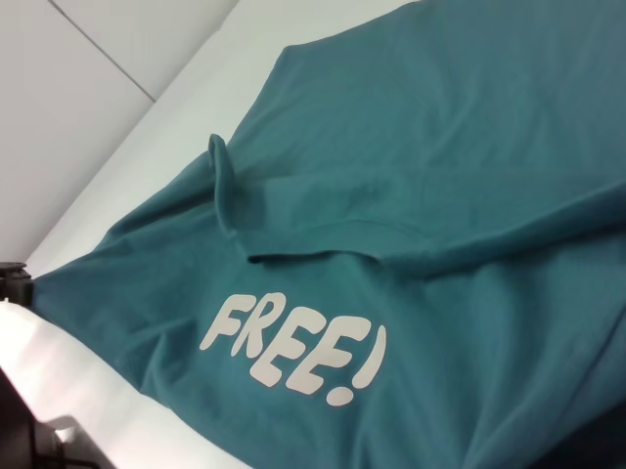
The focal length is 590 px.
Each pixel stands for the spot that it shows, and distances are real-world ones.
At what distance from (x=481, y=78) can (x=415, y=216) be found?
12.0cm

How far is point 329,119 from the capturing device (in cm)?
51.4

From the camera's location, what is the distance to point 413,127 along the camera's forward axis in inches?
16.70

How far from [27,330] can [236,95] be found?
0.372 metres

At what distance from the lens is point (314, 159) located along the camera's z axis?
0.486 m

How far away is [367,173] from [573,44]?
150 mm

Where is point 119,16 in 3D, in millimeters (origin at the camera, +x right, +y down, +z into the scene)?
(-309, -343, 930)

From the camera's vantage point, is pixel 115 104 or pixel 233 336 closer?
pixel 233 336

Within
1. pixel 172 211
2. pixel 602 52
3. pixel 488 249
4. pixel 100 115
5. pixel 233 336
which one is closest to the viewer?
pixel 488 249

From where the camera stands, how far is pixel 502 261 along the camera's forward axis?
0.296 meters

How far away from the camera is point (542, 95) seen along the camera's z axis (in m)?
0.357

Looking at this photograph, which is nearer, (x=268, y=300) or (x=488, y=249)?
(x=488, y=249)

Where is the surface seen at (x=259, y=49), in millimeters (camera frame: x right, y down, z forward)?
(-77, -247, 783)

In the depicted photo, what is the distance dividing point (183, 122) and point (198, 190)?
0.947 feet

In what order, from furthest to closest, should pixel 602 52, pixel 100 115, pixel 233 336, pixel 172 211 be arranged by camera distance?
pixel 100 115 → pixel 172 211 → pixel 233 336 → pixel 602 52

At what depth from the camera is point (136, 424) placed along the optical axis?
1.381 ft

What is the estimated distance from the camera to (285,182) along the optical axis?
47.8 cm

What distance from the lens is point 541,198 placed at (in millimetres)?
306

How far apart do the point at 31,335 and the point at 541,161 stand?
1.931 feet

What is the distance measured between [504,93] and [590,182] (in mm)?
110

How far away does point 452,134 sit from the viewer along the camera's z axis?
38.8 centimetres

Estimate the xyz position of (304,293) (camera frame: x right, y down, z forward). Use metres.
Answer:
(-0.009, 0.037, 0.377)

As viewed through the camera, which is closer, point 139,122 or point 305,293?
point 305,293
